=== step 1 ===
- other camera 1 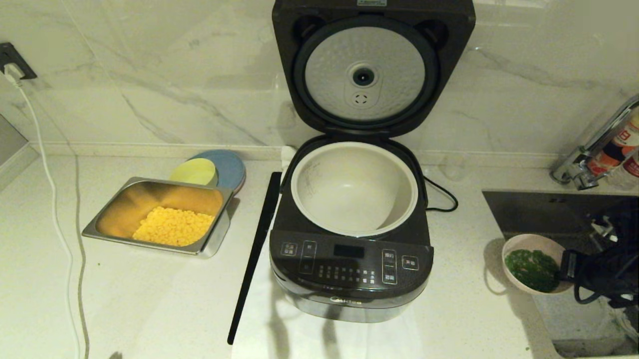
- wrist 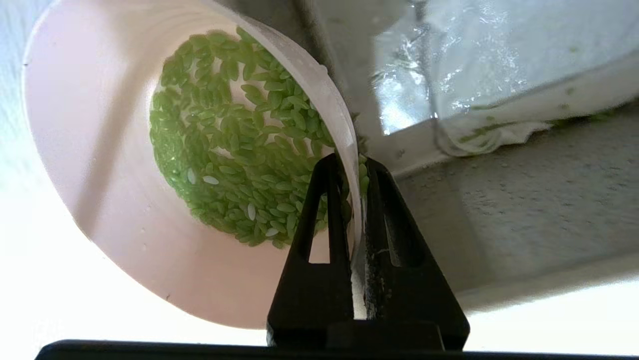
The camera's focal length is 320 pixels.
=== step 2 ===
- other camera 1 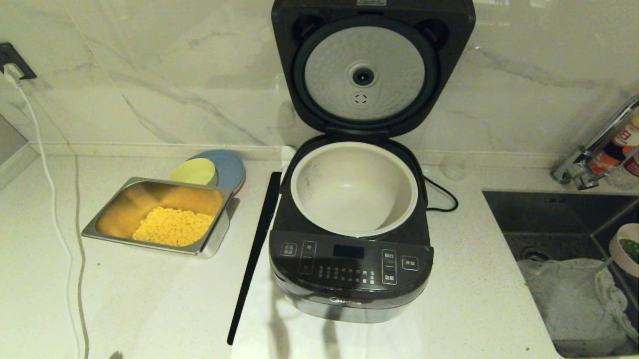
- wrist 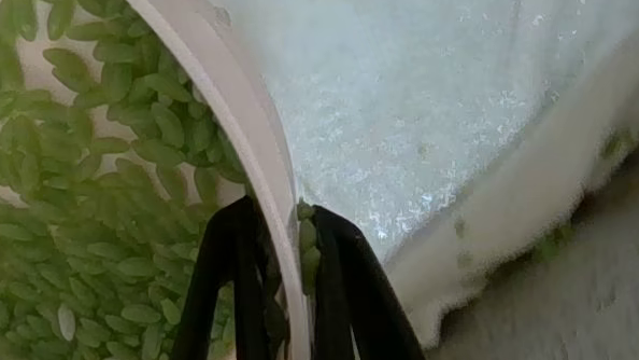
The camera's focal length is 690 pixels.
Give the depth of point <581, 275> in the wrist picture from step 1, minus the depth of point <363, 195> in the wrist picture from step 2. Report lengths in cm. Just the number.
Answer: -17
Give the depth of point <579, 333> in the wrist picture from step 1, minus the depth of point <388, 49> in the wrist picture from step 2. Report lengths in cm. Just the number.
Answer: -15
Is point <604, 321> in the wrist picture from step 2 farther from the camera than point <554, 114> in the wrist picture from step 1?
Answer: No.
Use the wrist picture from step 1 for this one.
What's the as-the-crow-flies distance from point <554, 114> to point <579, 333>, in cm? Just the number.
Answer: 23
